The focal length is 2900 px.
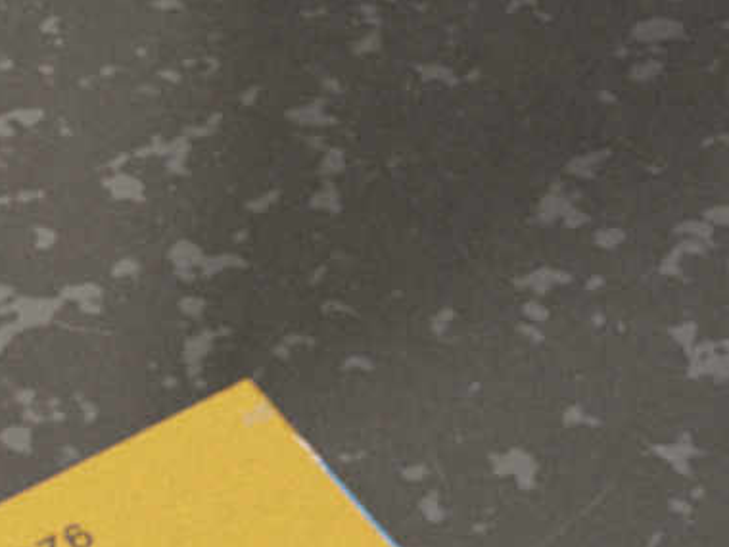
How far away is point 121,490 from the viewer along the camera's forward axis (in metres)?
0.278

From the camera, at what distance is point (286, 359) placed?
0.537m

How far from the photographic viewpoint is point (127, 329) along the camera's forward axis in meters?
0.542

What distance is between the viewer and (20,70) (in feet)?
1.934

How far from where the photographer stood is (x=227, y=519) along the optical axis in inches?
10.85

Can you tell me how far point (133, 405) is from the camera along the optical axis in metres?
0.529

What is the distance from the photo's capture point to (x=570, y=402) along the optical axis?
530mm

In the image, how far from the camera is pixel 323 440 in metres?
0.523

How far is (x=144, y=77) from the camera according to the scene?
588 millimetres
